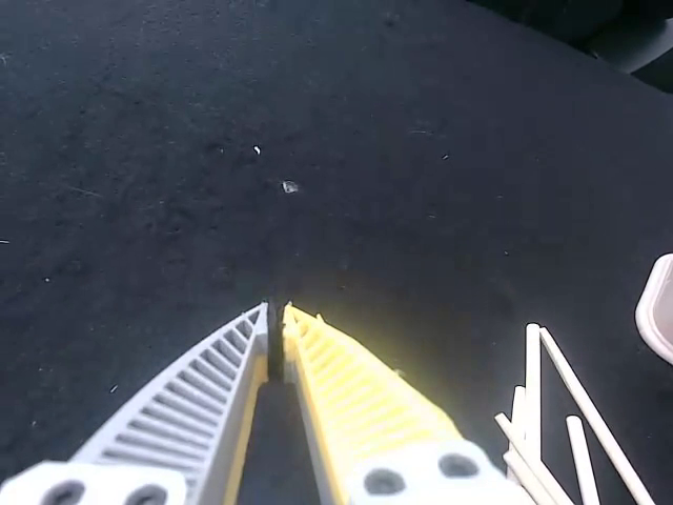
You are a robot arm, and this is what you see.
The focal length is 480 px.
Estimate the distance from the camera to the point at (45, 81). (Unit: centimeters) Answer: 25.5
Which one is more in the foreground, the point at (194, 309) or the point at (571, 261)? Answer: point at (194, 309)
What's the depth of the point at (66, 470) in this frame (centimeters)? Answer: 7.2
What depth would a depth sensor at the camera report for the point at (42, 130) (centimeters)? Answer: 23.7
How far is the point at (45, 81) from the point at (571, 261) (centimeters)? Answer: 29.4
